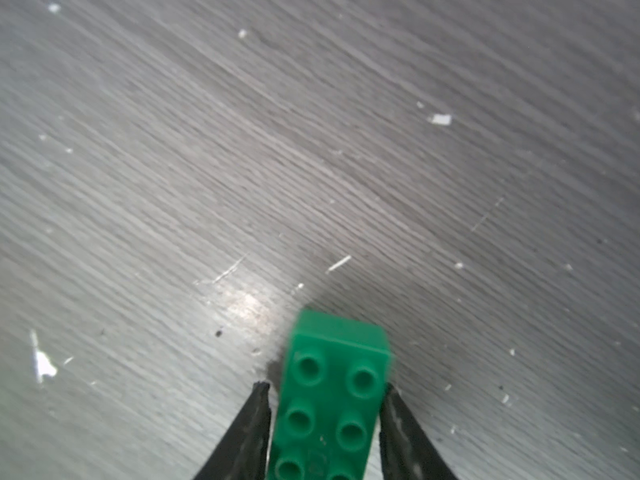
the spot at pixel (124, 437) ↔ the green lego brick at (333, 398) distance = 0.095 m
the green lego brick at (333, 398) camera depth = 0.080 m
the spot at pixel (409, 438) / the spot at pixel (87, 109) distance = 0.143 m
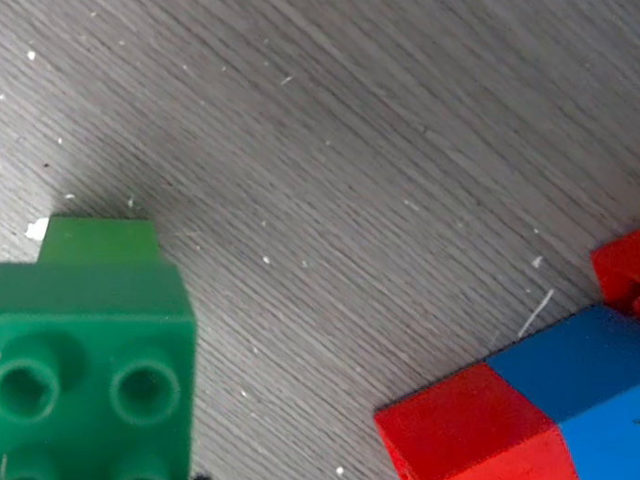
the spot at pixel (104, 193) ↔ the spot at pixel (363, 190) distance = 0.076 m
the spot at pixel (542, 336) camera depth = 0.225 m
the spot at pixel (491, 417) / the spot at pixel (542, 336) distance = 0.033 m
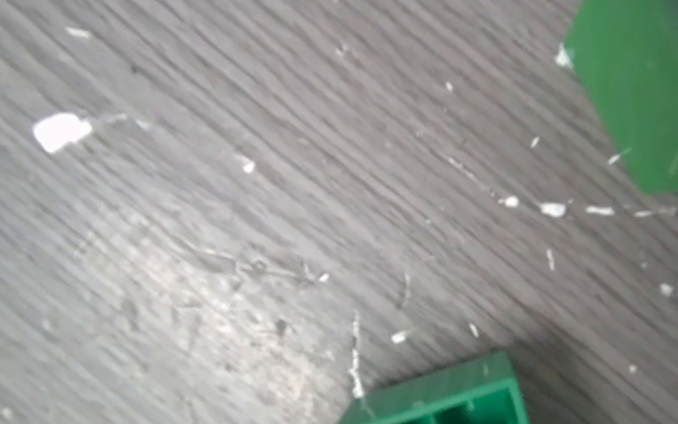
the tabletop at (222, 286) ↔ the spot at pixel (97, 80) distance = 0.044 m
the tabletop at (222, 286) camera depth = 0.110 m
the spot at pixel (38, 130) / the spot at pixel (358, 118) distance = 0.063 m
